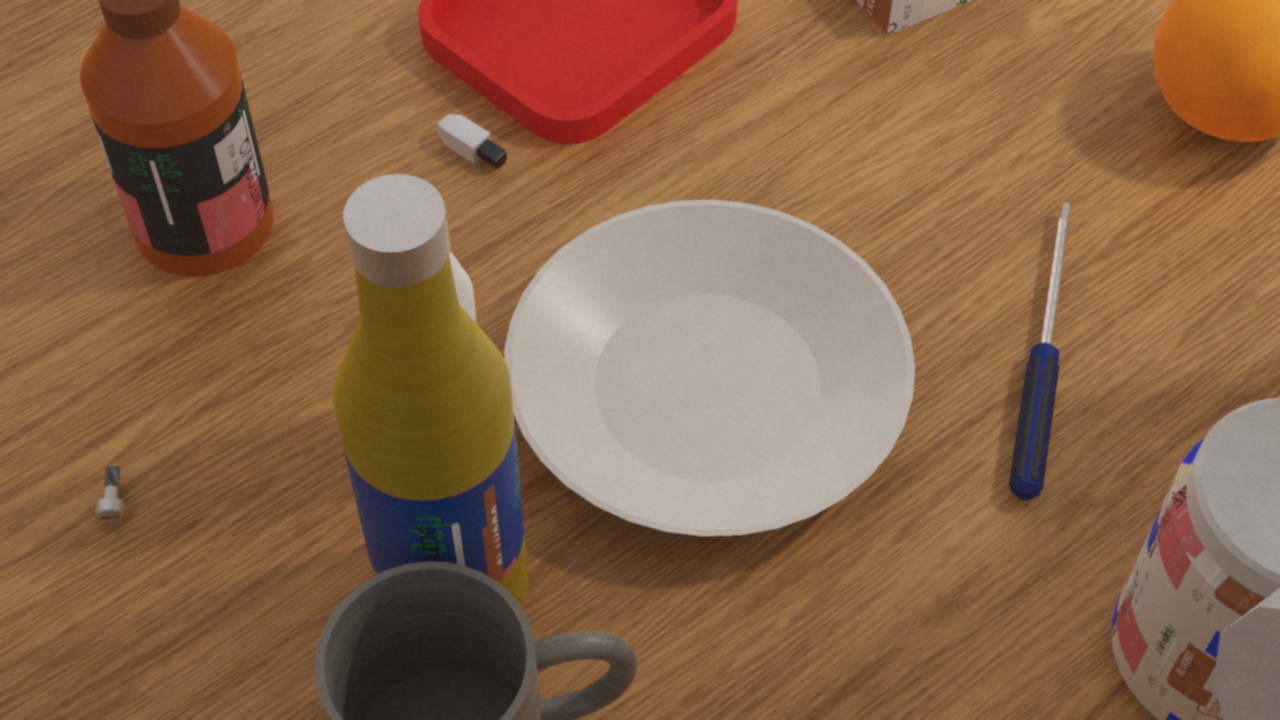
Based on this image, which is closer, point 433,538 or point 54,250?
point 433,538

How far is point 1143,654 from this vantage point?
689 mm

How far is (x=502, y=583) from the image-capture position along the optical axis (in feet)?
2.293

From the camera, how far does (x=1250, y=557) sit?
1.998ft

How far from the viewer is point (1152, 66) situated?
90.6cm

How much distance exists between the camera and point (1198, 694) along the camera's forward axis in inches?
26.51

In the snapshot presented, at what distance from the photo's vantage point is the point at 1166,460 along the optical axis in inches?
30.55

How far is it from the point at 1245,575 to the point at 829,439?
0.202 m

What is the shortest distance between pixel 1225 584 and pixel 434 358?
27.4 cm

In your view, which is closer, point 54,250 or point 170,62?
point 170,62

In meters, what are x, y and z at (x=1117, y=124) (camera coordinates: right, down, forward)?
(0.227, -0.112, 0.884)

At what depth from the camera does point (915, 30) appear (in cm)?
91.9

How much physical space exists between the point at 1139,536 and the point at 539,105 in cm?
33.3

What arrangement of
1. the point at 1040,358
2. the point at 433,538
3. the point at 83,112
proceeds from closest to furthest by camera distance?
the point at 433,538 → the point at 1040,358 → the point at 83,112

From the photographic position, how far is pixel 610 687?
2.216 ft

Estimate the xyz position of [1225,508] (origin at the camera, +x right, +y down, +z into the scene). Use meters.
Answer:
(0.195, 0.050, 0.620)

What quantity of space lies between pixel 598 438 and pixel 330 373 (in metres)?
0.122
